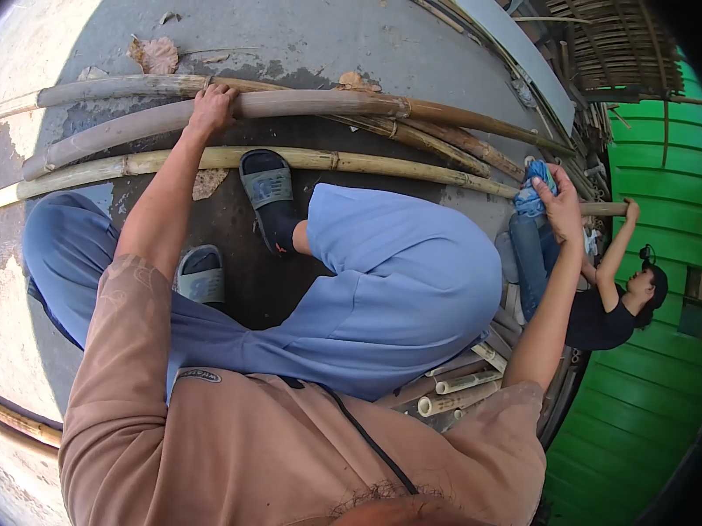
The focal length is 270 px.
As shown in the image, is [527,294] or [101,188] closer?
[101,188]

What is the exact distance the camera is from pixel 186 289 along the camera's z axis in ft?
1.760

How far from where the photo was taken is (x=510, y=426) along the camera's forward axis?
25.0 centimetres

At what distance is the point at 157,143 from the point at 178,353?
54.5cm

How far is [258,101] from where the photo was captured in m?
0.500

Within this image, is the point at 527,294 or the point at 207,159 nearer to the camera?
the point at 207,159

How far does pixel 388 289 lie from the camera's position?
24.9 cm

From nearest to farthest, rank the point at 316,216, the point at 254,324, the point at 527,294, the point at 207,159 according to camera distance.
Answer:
the point at 316,216 → the point at 207,159 → the point at 254,324 → the point at 527,294

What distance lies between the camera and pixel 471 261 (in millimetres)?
227

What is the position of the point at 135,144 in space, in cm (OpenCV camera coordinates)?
(-53.1, -30.5, 46.4)

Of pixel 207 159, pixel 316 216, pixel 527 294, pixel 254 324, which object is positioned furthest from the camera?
pixel 527 294

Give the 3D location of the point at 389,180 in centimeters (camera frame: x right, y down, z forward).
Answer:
(12.5, -25.9, 82.1)

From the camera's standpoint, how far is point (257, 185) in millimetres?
572

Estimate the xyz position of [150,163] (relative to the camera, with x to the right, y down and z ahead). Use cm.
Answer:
(-43.8, -22.6, 44.6)

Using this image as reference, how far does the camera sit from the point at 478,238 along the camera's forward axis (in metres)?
0.244

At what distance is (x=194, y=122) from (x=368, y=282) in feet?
1.399

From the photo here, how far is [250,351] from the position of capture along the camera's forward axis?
353mm

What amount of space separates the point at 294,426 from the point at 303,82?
2.727ft

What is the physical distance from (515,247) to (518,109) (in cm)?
106.7

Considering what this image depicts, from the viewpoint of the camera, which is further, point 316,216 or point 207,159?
point 207,159

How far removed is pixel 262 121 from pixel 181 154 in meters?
0.377

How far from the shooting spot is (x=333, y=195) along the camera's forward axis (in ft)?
1.314

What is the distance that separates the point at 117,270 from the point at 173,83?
55.3cm
